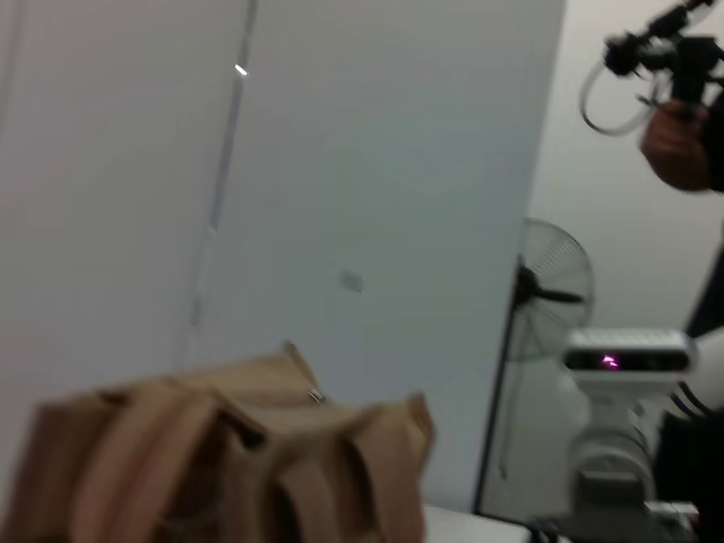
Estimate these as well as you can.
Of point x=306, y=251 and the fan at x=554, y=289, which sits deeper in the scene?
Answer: the fan at x=554, y=289
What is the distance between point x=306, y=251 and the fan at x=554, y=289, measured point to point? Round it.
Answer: 1.98 metres
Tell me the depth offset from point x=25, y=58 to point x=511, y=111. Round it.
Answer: 0.31 metres
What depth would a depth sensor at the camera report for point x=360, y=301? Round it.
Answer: 0.89 metres
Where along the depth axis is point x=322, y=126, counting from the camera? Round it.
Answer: 0.90 metres
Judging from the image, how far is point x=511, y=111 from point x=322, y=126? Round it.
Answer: 0.24 metres
